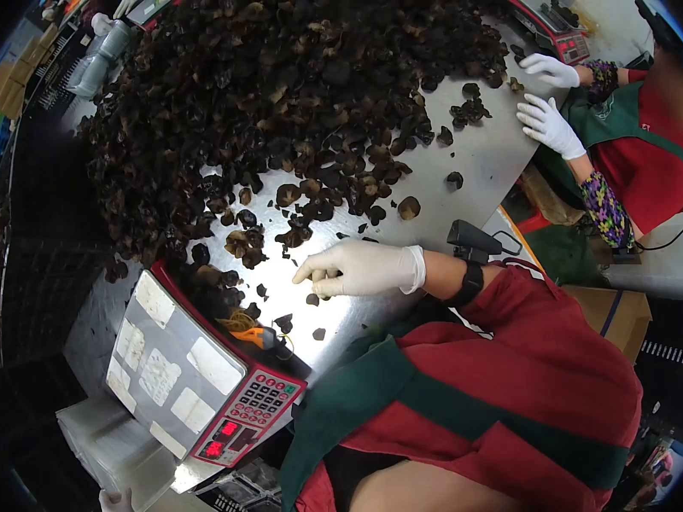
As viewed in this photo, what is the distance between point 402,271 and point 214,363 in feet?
0.888

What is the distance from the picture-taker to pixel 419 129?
1.284ft

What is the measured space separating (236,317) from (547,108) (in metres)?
0.730

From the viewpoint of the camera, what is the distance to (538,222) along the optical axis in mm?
853

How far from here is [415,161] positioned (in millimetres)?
414

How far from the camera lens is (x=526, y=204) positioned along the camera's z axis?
4.108 ft

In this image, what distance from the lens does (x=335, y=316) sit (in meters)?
0.412

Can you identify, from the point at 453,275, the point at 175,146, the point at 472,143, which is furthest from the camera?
the point at 472,143

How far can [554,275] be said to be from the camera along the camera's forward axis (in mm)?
1684

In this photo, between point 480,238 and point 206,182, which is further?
point 206,182

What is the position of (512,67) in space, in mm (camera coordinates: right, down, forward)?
(411, -452, 407)

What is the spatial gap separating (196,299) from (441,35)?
697mm

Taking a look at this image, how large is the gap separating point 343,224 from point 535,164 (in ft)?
2.259

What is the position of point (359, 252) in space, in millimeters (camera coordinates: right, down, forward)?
(20, -3, 289)

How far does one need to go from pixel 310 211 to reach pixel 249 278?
148 millimetres

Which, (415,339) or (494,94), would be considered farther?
(494,94)

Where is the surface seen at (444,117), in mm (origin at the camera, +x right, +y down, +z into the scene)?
(191, -257, 411)

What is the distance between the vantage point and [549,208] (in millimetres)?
670

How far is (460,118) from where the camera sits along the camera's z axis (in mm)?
401

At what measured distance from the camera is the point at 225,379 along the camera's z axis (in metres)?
0.304

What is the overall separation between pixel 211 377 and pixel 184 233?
0.246 metres

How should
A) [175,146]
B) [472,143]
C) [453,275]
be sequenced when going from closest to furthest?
1. [453,275]
2. [175,146]
3. [472,143]
